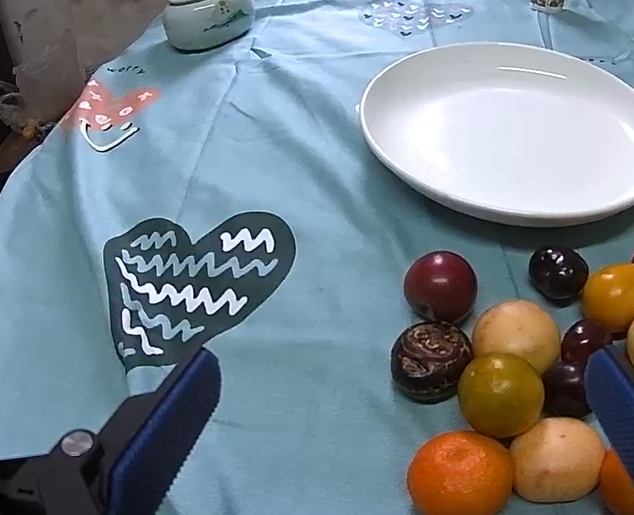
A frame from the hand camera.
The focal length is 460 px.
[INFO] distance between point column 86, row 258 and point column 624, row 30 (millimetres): 686
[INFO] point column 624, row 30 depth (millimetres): 462
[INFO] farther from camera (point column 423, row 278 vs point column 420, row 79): point column 420, row 79
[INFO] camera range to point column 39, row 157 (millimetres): 434
